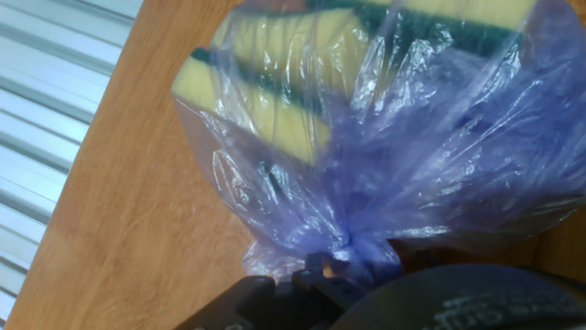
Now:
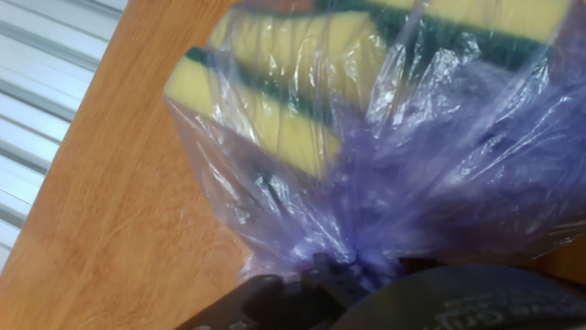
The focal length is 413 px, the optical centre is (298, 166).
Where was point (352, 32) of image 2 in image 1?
[336, 27]
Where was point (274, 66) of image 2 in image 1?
[268, 61]
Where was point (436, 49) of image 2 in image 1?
[412, 39]
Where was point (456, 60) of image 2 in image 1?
[430, 49]
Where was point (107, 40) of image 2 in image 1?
[121, 46]
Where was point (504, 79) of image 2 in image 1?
[478, 65]
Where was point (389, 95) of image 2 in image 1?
[371, 84]
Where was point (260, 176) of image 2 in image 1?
[262, 164]
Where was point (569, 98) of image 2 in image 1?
[540, 81]
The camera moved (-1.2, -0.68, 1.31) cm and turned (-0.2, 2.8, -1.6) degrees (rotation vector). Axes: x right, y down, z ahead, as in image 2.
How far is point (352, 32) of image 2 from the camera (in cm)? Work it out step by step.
Same point in image 1: (336, 27)
Lens distortion: small
Corrected for the turn = (336, 27) rotated by (0.2, -2.8, 1.6) degrees = (320, 27)
Disparity in x = 320 - 352 = -32 px
Pixels from centre = 320 - 298 = 22 px
Depth = (focal length * move right - pixels from centre * move ahead) / disparity = (413 * (-1.2) - 22 * 1.31) / (-32) = (-495.6 - 28.82) / (-32) = -524.42 / (-32) = 16.4 cm
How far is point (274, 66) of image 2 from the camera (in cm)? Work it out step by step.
Same point in image 1: (268, 61)
Lens distortion: small
Corrected for the turn = (268, 61) rotated by (0.2, -2.8, 1.6) degrees = (251, 58)
Disparity in x = 251 - 274 = -23 px
Pixels from centre = 251 - 298 = -47 px
Depth = (focal length * move right - pixels from centre * move ahead) / disparity = (413 * (-1.2) - (-47) * 1.31) / (-23) = (-495.6 - (-61.57)) / (-23) = -434.03 / (-23) = 18.9 cm
